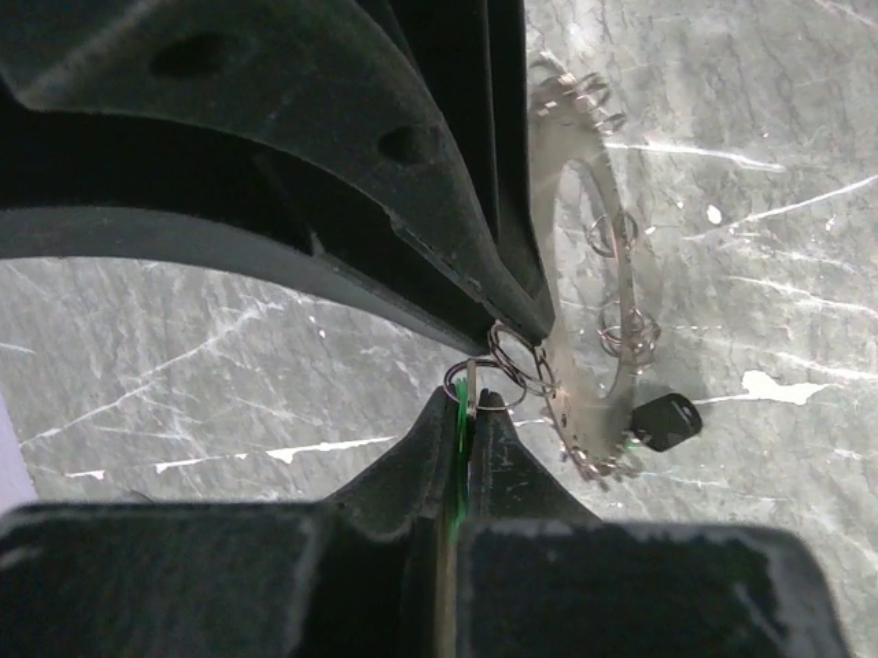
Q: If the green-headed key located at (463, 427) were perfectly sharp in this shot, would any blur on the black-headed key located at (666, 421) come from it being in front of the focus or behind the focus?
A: behind the focus
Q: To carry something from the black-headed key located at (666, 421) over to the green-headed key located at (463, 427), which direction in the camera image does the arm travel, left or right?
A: left
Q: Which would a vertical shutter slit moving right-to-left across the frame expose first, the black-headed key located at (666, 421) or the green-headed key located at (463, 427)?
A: the black-headed key
